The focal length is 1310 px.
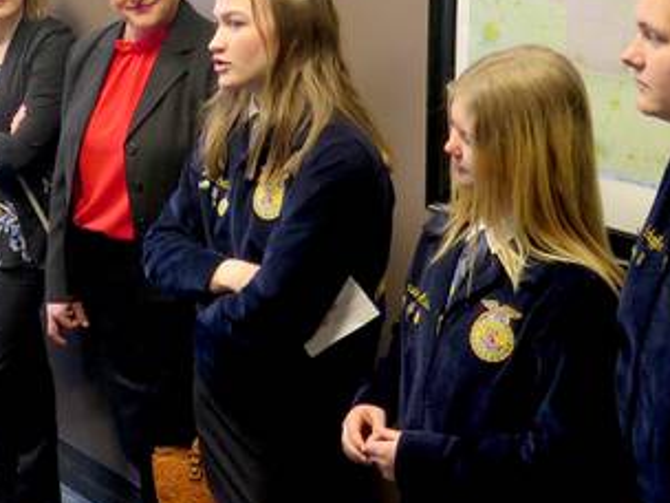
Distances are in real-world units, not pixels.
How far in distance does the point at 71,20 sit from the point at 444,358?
5.11 ft

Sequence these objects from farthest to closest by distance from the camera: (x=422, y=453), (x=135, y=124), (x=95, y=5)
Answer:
(x=95, y=5) → (x=135, y=124) → (x=422, y=453)

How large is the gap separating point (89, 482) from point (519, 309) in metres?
1.83

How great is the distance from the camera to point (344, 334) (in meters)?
2.16

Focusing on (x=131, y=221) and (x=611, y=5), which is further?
(x=131, y=221)

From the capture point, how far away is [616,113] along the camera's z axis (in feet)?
6.66

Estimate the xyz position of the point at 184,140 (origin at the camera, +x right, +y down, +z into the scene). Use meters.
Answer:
(-0.29, -0.21, 2.49)

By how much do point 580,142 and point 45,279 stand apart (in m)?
1.42

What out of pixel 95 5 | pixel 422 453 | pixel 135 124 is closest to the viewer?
pixel 422 453

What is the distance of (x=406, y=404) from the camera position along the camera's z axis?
77.5 inches

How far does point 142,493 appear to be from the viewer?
2.89 m

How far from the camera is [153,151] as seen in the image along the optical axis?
2493mm

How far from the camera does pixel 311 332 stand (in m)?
2.16

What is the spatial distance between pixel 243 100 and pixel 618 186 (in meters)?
0.62

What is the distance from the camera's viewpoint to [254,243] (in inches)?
86.3

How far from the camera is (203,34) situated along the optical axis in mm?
2509

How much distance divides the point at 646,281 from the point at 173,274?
0.91 metres

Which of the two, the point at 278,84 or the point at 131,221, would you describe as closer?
the point at 278,84

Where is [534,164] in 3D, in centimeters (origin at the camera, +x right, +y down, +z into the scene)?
(26, -12, 180)

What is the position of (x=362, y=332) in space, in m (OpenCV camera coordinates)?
(0.04, 0.13, 2.18)

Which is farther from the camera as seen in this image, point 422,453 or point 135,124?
point 135,124

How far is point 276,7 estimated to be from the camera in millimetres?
2127

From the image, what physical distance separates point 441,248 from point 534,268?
0.55ft
